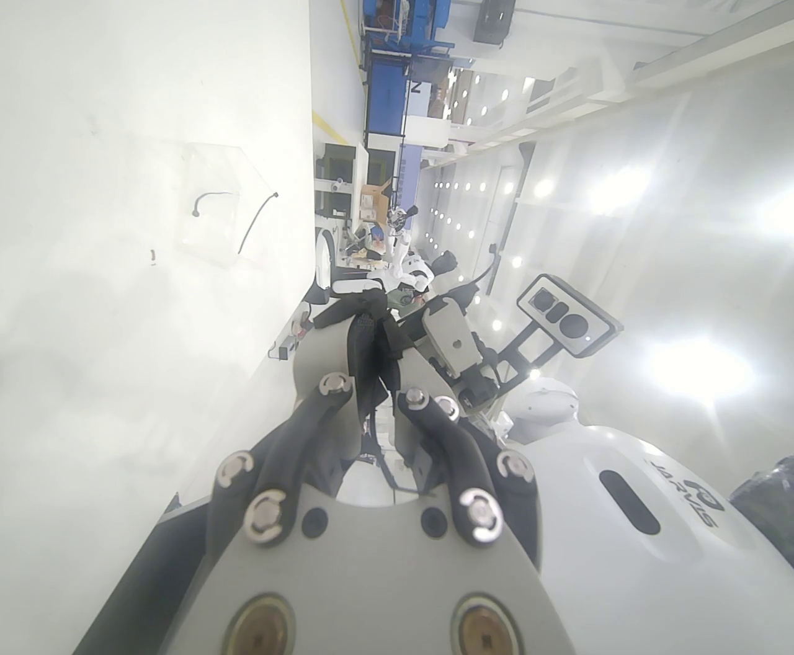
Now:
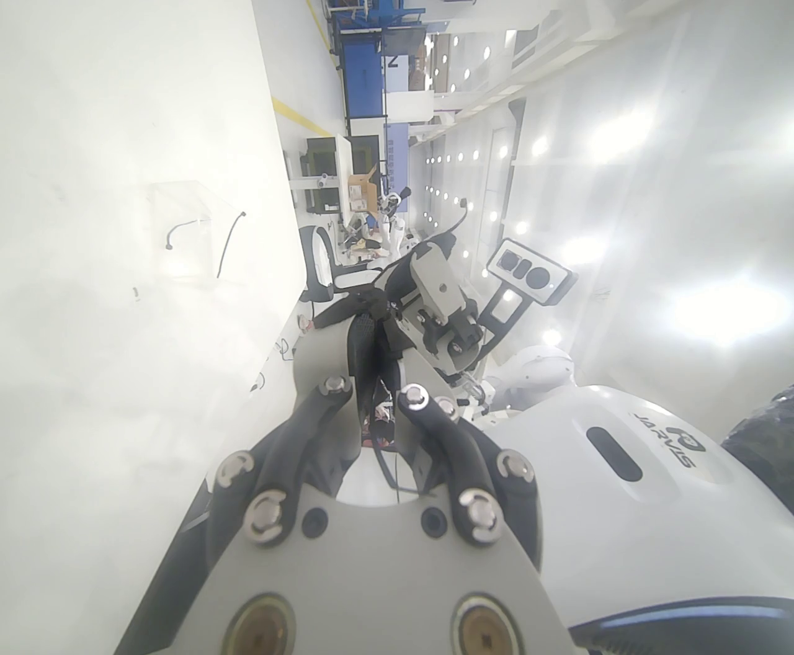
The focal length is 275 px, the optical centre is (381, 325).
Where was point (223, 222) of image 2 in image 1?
[250, 202]
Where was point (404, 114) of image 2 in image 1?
[420, 137]
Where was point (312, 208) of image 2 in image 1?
[320, 210]
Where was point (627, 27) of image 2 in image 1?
[635, 95]
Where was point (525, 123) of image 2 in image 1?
[532, 165]
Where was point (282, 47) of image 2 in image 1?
[315, 53]
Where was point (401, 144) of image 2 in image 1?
[413, 165]
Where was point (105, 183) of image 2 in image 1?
[143, 129]
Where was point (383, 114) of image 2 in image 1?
[401, 134]
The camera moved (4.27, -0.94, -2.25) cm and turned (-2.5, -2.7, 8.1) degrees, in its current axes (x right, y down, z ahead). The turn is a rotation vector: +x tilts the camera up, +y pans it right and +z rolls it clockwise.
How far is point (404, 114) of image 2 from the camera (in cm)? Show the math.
In image 1: (420, 137)
Lens distortion: small
Corrected for the turn = (420, 137) rotated by (2.5, 2.7, -8.1) degrees = (406, 113)
Shift in x = 406 - 404 = 2 px, too small to triangulate
Depth: about 526.4 cm
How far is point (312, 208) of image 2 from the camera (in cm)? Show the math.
In image 1: (320, 210)
Lens distortion: small
Corrected for the turn = (320, 210) rotated by (2.5, 2.7, -8.1) degrees = (316, 206)
Shift in x = 316 - 312 = 4 px, too small to triangulate
Depth: about 278.5 cm
